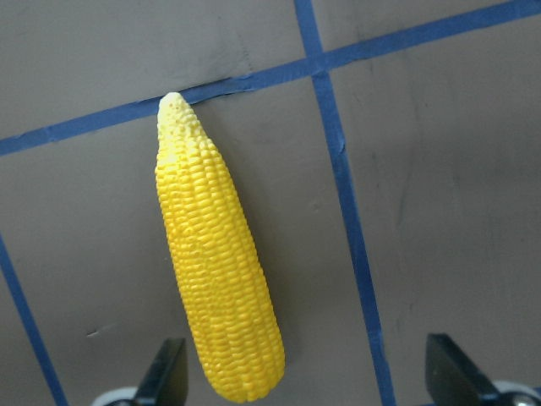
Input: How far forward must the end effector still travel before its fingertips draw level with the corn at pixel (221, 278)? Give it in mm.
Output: approximately 61 millimeters
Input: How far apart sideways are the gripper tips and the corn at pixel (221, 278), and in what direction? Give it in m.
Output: 0.042 meters left
